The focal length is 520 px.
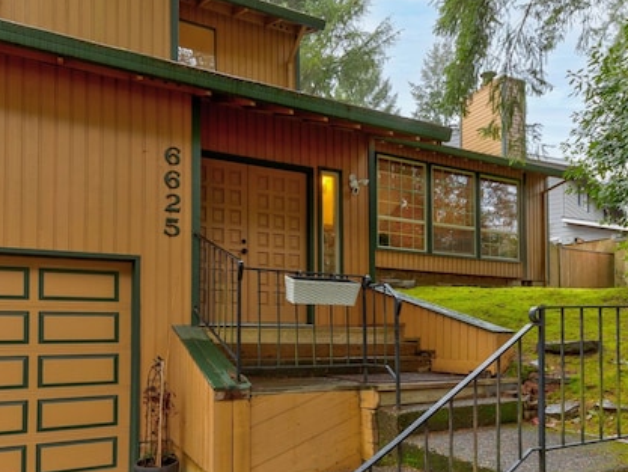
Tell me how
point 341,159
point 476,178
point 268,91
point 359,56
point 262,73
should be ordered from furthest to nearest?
point 359,56 → point 476,178 → point 262,73 → point 341,159 → point 268,91

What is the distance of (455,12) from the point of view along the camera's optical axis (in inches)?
252

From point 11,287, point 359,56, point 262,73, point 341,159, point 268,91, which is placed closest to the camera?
point 11,287

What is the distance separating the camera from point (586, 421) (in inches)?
159

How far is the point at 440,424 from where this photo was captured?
403 cm

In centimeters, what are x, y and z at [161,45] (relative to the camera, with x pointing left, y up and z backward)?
(160, 199, -552)

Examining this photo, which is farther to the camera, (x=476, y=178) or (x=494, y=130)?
(x=476, y=178)

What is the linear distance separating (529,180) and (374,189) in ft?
19.8

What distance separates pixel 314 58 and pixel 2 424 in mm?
12602

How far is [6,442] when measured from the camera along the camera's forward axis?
4258mm

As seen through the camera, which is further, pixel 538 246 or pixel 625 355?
pixel 538 246

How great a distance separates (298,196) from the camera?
21.4ft

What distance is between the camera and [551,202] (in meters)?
19.2

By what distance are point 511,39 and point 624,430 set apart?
4695mm

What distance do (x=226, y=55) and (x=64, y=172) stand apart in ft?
13.1

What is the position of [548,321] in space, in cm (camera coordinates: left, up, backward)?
(-269, -98, -585)

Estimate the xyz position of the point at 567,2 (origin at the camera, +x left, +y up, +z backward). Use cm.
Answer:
(-316, 291, -645)

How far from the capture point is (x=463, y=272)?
10.3m

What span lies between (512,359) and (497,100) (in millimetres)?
3456

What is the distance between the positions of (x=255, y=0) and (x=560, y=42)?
4.34m

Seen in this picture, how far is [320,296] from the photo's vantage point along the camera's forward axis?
4435mm

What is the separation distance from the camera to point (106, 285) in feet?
15.8
